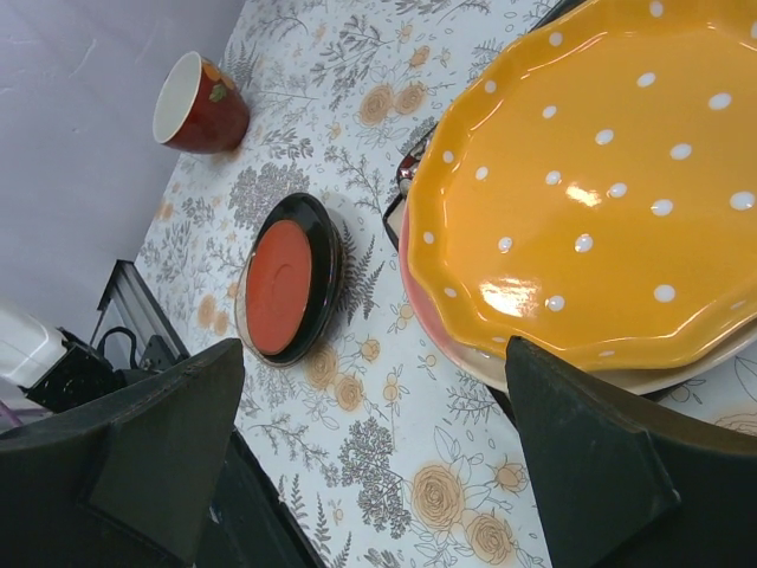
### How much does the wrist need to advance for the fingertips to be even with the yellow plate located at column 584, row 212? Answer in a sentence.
The remaining forward travel before the fingers are even with the yellow plate located at column 584, row 212 is 3.5 in.

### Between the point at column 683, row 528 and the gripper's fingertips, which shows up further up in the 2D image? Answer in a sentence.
In the 2D image, the gripper's fingertips appear further up.

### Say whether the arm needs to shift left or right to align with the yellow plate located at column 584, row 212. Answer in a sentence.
From the hand's current position, the yellow plate located at column 584, row 212 is to the right.

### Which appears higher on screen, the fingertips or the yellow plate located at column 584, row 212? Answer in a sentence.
The yellow plate located at column 584, row 212 is higher in the image.

